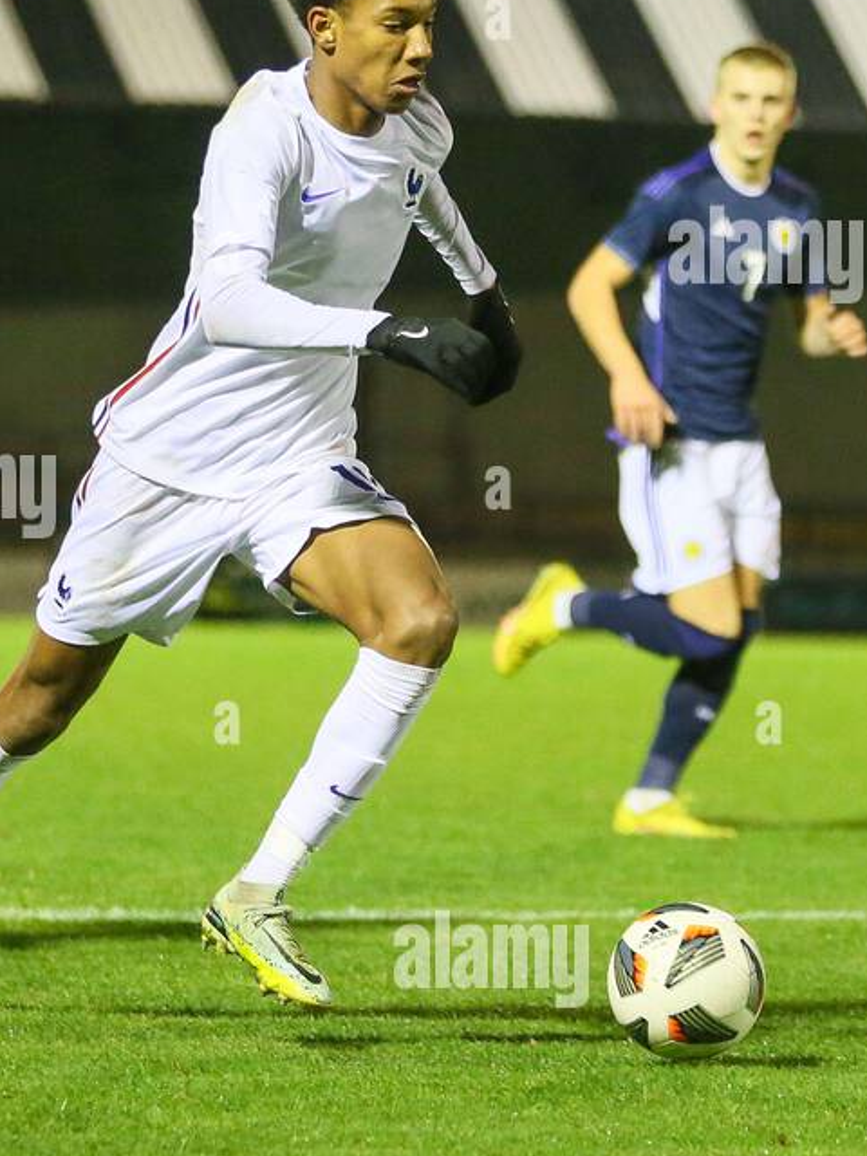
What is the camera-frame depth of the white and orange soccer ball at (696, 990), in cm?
1146.9
